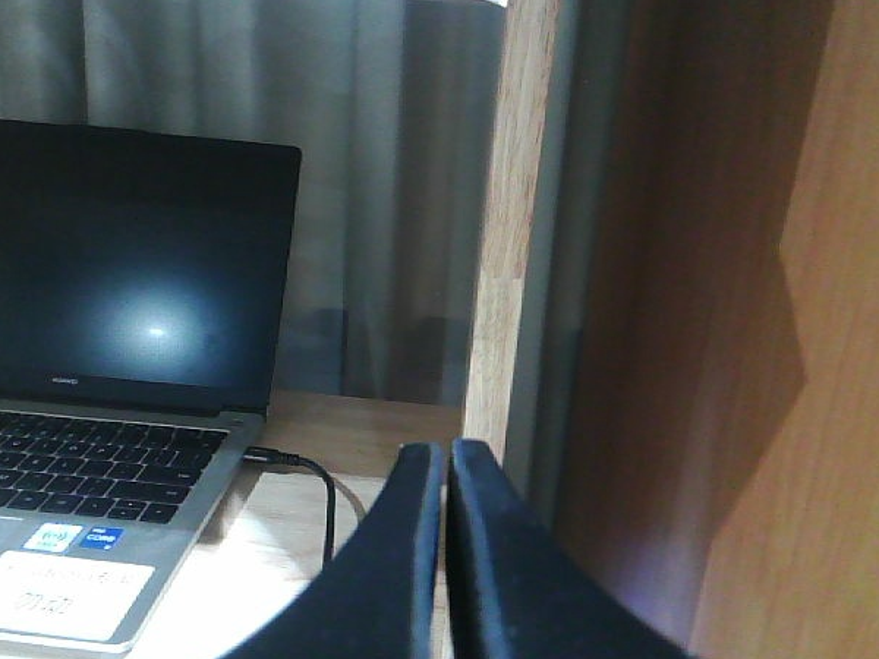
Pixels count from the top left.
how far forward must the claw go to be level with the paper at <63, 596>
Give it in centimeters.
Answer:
19 cm.
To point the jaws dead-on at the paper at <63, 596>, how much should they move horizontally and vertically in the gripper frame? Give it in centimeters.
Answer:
Left 18 cm, then down 19 cm.
